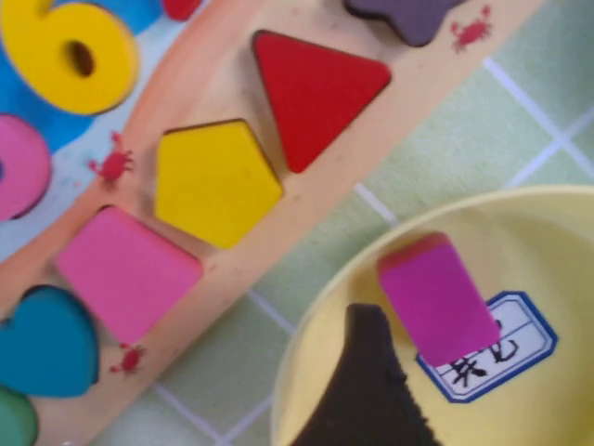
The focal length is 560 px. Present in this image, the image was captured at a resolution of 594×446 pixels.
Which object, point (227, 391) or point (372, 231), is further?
point (227, 391)

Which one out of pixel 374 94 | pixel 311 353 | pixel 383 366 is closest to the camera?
pixel 383 366

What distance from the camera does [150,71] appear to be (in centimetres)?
15.3

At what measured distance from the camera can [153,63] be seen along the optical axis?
5.99 inches

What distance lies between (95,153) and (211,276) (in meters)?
0.048

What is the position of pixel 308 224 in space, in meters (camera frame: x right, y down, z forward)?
(0.003, -0.001, 0.159)

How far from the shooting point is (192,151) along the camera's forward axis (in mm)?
152

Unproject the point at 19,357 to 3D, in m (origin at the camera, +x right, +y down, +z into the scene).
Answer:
(-0.086, 0.039, 0.175)

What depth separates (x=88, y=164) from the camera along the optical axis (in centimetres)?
16.2

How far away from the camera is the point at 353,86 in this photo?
0.463 feet

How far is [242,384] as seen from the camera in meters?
0.180

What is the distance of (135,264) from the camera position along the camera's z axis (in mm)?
163

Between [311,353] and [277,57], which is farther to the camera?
[311,353]

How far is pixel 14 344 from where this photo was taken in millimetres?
174

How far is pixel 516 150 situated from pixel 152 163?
0.323ft

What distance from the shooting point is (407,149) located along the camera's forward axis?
0.498 ft

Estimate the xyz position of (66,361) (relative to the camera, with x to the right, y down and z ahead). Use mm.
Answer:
(-71, 41, 174)

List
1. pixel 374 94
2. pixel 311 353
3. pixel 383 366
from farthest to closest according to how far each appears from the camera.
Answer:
1. pixel 311 353
2. pixel 374 94
3. pixel 383 366

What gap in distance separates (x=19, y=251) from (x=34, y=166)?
0.028 metres

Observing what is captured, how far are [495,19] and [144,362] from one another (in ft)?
0.455

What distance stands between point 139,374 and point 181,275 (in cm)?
4.0

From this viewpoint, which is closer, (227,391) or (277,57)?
(277,57)

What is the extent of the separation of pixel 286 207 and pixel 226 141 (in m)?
0.025
